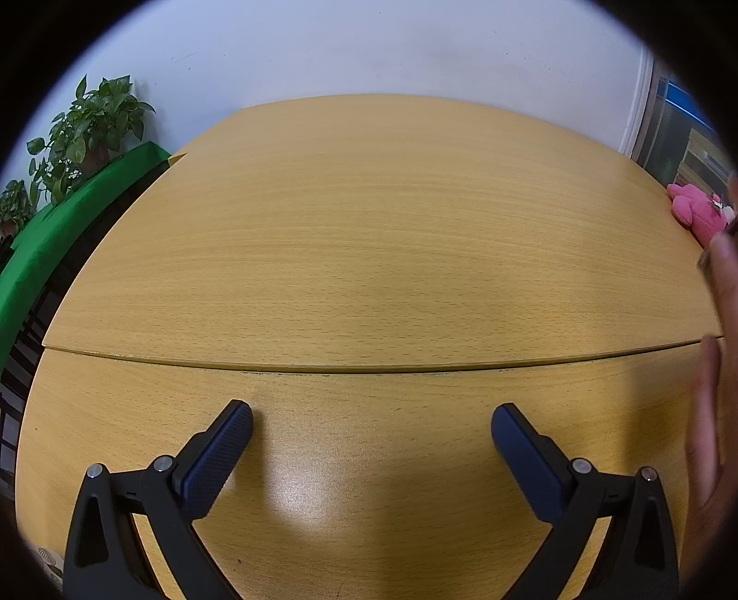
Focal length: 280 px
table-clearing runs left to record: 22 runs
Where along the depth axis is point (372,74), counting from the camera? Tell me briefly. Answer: About 53.4 cm from the camera.
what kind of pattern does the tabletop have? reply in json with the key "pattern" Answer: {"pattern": "wood grain"}
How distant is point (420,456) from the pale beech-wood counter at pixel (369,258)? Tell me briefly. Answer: ~11.1 cm
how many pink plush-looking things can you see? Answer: just one
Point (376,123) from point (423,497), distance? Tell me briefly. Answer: ~44.1 cm
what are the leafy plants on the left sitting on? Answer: they're sitting on a surface covered in green.
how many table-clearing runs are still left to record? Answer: 22 runs
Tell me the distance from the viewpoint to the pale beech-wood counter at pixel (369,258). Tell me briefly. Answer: That's 16.3 cm.
